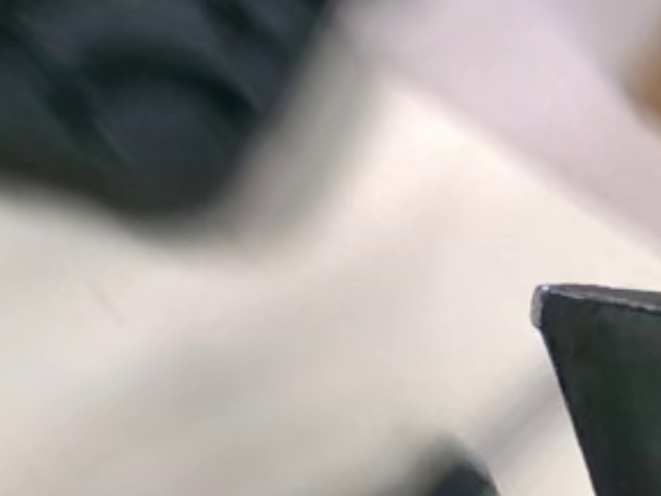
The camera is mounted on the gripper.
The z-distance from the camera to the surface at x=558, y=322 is 10 centimeters.
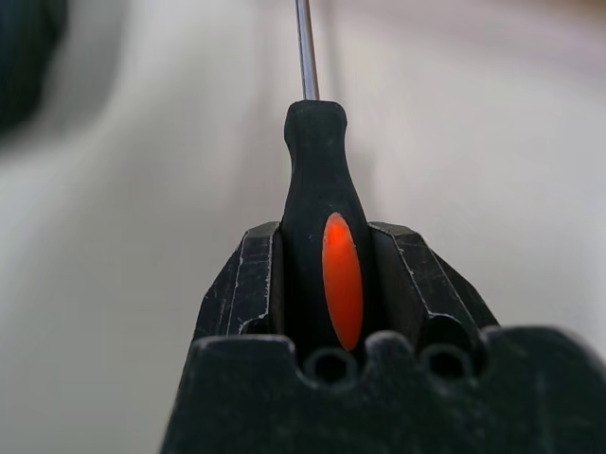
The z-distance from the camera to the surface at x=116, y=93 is 14 centimeters.
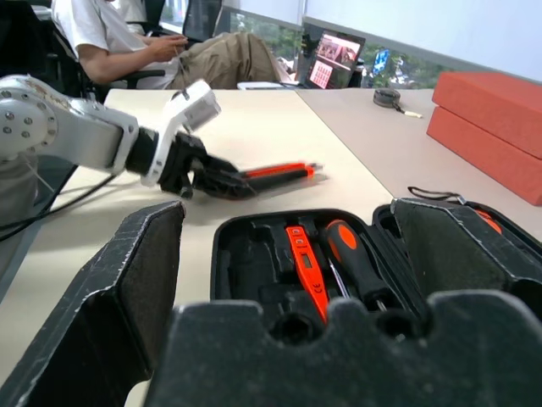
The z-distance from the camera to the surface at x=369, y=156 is 52 centimeters.
